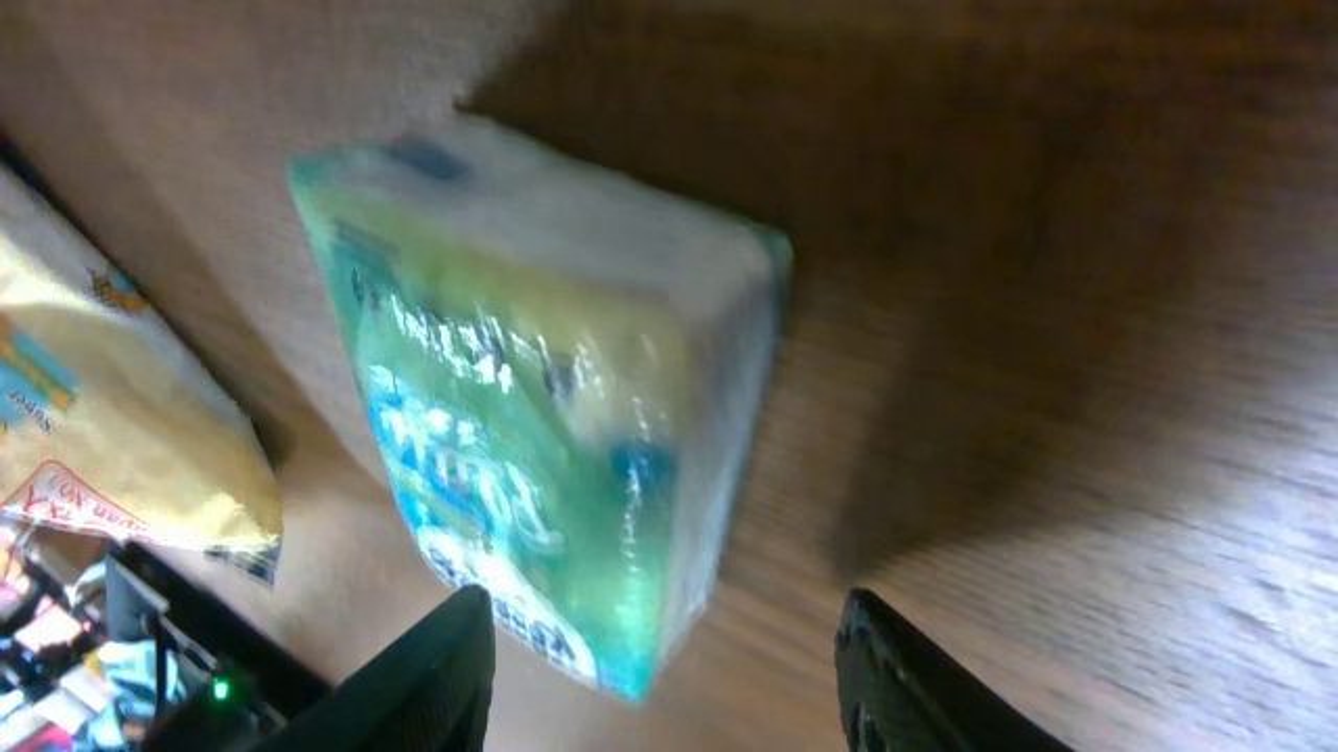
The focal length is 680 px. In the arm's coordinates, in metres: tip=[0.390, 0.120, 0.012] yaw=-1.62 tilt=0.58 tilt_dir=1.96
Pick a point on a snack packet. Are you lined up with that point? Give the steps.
Snack packet: pixel (132, 460)
Going straight down, the gripper lands at: (661, 622)
Gap right in the image ≈ -0.164 m
Gap up in the image ≈ -0.046 m (measured in the arm's xy plane; from this camera angle, the point appears above the landing spot)
Image right, in the arm's axes = (cos(yaw), sin(yaw)) = (cos(-1.62), sin(-1.62)) = (-0.049, -0.999)
Image up, in the arm's axes = (-sin(yaw), cos(yaw)) = (0.999, -0.049)
Move = gap right × image right + gap up × image up = -0.164 × (-0.049, -0.999) + (-0.046) × (0.999, -0.049) = (-0.038, 0.166) m
Goal = tip + move = (0.390, 0.120) + (-0.038, 0.166) = (0.352, 0.286) m
Distance to move = √((-0.038)² + 0.166²) = 0.170 m
Lined up (within 0.02 m)? 0.170 ≥ 0.02, so no
